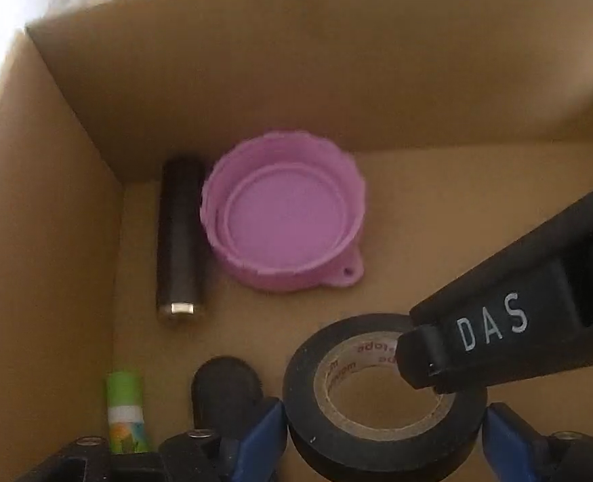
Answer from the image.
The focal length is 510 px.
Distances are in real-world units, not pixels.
straight-line distance the spot at pixel (22, 139) to the spot at pixel (329, 464): 5.5 inches
the spot at pixel (22, 139) z-depth: 6.0 inches
distance from camera to the spot at pixel (24, 87): 6.2 inches
more distant of the spot at pixel (329, 464) / the spot at pixel (556, 194): The spot at pixel (556, 194)
camera-nearest of the spot at pixel (516, 124) and the spot at pixel (464, 303): The spot at pixel (464, 303)
the spot at pixel (276, 419) depth (from camera): 5.0 inches
